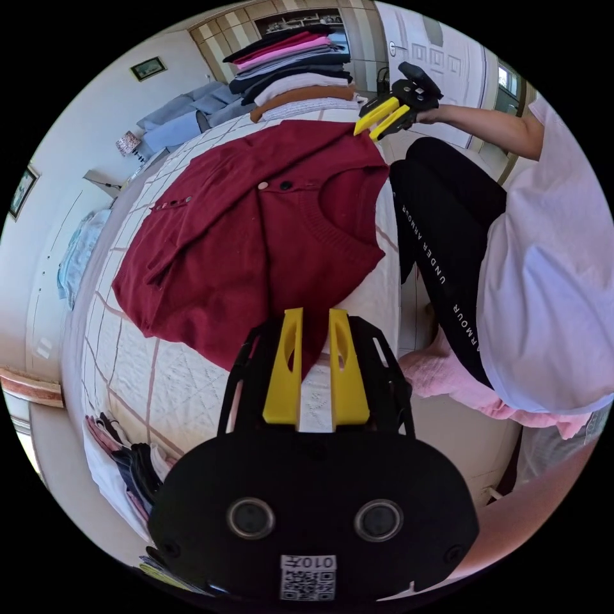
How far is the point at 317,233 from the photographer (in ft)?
0.748

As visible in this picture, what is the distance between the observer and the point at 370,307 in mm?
228

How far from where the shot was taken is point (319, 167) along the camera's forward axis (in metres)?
0.263

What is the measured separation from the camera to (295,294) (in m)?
0.216

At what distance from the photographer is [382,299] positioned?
24.0 cm

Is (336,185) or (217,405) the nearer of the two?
(217,405)

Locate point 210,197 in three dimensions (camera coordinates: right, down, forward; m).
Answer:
(-0.198, -0.232, 0.280)

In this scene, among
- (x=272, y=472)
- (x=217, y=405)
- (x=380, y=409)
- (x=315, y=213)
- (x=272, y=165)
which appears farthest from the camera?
(x=272, y=165)

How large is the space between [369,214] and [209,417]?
0.367 metres

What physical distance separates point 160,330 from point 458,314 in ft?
1.668

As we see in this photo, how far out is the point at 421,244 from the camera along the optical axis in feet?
1.079

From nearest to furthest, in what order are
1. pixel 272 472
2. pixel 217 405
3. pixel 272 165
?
pixel 272 472 → pixel 217 405 → pixel 272 165

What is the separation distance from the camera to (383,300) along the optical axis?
0.241 meters

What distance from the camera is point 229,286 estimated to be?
0.744ft

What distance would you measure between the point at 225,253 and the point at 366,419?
27.4 cm

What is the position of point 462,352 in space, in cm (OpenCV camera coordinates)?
(30.2, 7.7, 27.6)

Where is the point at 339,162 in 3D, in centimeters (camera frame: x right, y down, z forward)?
(5.4, -28.2, 26.1)

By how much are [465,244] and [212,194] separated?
497 mm

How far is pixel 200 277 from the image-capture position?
0.248 meters

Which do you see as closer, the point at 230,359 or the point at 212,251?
the point at 230,359

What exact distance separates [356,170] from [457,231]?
0.222 meters

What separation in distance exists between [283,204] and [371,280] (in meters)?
0.178

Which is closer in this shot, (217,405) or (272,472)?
(272,472)
